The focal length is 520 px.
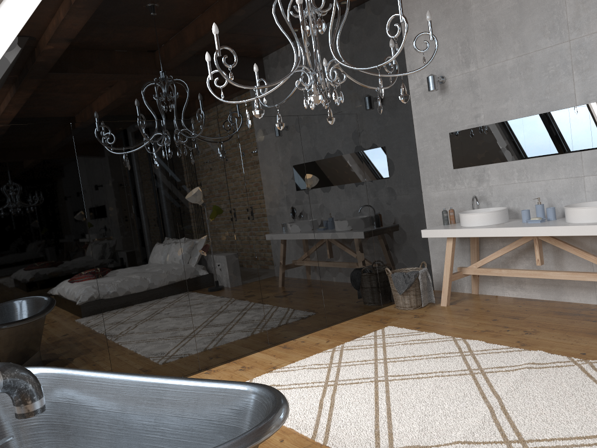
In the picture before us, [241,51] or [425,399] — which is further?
[241,51]

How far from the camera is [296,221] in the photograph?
15.4ft

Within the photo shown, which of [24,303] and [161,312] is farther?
[161,312]

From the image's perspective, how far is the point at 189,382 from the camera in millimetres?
2290

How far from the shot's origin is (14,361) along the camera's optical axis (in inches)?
131

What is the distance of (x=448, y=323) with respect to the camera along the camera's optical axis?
448 centimetres

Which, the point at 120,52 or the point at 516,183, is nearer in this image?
the point at 120,52

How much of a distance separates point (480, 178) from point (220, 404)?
386 centimetres

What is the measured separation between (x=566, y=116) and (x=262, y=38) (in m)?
2.69

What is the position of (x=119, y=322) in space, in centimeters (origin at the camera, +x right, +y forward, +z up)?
(-129, 373, -71)

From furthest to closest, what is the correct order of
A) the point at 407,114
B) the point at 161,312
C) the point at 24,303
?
the point at 407,114 → the point at 161,312 → the point at 24,303

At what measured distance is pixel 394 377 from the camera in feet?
11.2

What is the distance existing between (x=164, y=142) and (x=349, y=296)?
230 cm

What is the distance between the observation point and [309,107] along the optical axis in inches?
190

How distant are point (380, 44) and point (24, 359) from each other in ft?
14.3

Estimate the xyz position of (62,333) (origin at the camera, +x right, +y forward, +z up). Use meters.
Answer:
(-1.60, 3.51, -0.75)

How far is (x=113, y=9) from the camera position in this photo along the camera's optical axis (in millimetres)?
3782

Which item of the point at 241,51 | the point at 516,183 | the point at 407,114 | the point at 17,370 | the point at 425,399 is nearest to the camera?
the point at 17,370

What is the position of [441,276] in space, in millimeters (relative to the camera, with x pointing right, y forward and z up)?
(1574, 5708, -576)

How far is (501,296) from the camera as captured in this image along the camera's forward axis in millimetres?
5145

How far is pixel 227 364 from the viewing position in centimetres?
422

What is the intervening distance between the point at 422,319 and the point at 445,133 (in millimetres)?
1974

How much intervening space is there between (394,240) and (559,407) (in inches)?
114
